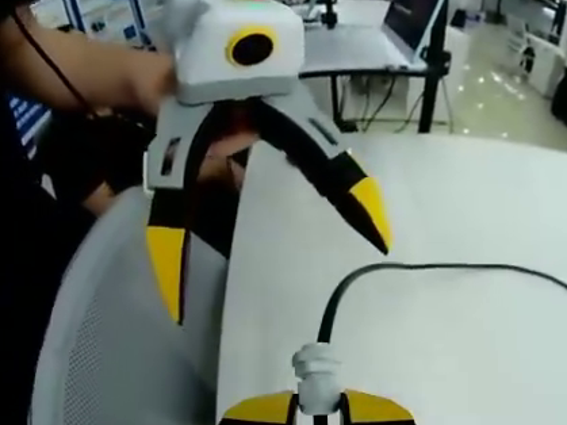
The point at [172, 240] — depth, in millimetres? Roughly 134 mm.
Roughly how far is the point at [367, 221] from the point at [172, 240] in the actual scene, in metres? Roughly 0.109 m.
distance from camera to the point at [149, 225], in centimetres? Roughly 13.5 cm.
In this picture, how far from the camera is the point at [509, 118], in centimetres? Roughly 200.3 cm.
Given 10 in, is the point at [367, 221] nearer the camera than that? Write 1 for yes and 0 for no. 1
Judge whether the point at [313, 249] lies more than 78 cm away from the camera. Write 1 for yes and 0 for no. 0
